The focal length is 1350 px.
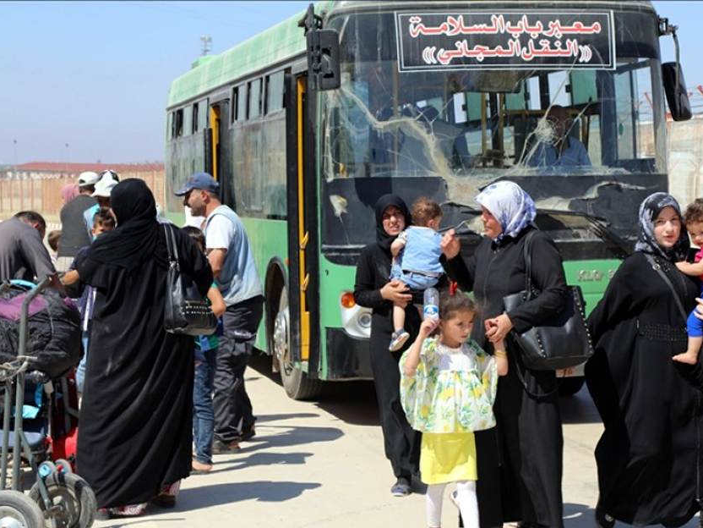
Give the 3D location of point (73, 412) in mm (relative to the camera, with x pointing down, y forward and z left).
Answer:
(850, 7728, 1591)

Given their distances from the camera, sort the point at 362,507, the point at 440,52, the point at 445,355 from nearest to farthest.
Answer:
the point at 445,355
the point at 362,507
the point at 440,52

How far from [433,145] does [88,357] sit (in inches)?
147

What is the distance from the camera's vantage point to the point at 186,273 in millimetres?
7339

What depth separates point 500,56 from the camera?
10.2 meters

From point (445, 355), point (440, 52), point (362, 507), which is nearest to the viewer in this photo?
point (445, 355)

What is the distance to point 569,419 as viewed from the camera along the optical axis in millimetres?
10833

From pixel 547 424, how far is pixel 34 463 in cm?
250

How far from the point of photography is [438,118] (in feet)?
33.2

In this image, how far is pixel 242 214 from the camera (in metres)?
13.4

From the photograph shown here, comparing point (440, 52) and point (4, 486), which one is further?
point (440, 52)

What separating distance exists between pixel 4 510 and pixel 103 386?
1029mm

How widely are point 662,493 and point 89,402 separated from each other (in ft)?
9.82

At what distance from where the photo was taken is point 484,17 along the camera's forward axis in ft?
33.6

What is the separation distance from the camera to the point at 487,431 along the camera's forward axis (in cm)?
646

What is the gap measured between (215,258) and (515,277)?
3159mm

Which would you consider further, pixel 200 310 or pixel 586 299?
pixel 586 299

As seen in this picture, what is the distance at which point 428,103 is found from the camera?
1012cm

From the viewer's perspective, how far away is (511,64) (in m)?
10.2

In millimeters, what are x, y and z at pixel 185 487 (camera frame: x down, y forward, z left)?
(1369, 8271, 1017)

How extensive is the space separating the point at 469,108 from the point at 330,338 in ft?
6.62

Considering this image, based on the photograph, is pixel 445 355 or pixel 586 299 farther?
pixel 586 299

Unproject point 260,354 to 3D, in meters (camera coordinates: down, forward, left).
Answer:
(1.02, 15.25, 1.02)
